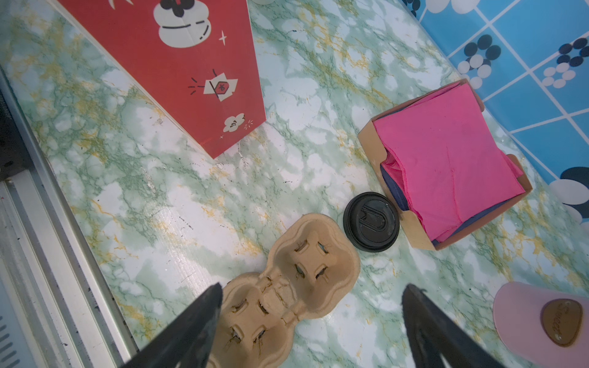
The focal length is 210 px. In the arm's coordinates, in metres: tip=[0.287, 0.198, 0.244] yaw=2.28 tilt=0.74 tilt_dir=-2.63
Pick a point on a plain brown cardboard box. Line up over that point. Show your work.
Plain brown cardboard box: pixel (375, 150)
Spot straight below the gripper: (282, 258)
Offset right in the image: about 0.148 m
Offset up in the image: about 0.157 m
Image right, in the arm's axes = (cos(yaw), sin(yaw)) = (cos(2.28), sin(2.28)) = (-0.651, 0.759)
Image up, in the arm's axes = (-sin(yaw), cos(yaw)) = (-0.759, -0.651)
Move = offset right * image right + offset up * image up = 0.148 * (-0.651, 0.759) + 0.157 * (-0.759, -0.651) = (-0.216, 0.010) m
Target = tip + move = (0.287, 0.198) + (-0.216, 0.010) = (0.071, 0.208) m
Length of the move = sqrt((-0.216)^2 + 0.010^2) = 0.216 m
Lined up already (within 0.02 m)? 0.216 >= 0.02, so no
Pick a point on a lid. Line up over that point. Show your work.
Lid: pixel (371, 216)
Spot straight below the gripper: (282, 258)
Offset right in the image: about 0.142 m
Offset up in the image: about 0.056 m
Image right, in the arm's axes = (cos(yaw), sin(yaw)) = (cos(2.28), sin(2.28)) = (-0.651, 0.759)
Image up, in the arm's axes = (-sin(yaw), cos(yaw)) = (-0.759, -0.651)
Move = offset right * image right + offset up * image up = 0.142 * (-0.651, 0.759) + 0.056 * (-0.759, -0.651) = (-0.135, 0.071) m
Target = tip + move = (0.287, 0.198) + (-0.135, 0.071) = (0.152, 0.269) m
Length of the move = sqrt((-0.135)^2 + 0.071^2) = 0.153 m
Lined up already (within 0.02 m)? 0.153 >= 0.02, so no
